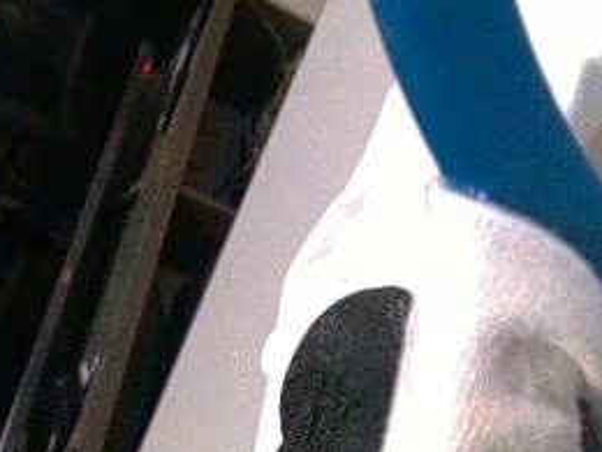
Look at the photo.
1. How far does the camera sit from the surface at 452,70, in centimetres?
6.5 centimetres
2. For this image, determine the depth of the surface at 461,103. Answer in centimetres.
6.6 centimetres
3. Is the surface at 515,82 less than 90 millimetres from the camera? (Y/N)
Y
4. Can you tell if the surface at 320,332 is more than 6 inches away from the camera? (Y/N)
N
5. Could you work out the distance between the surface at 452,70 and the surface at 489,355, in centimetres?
2.0 centimetres
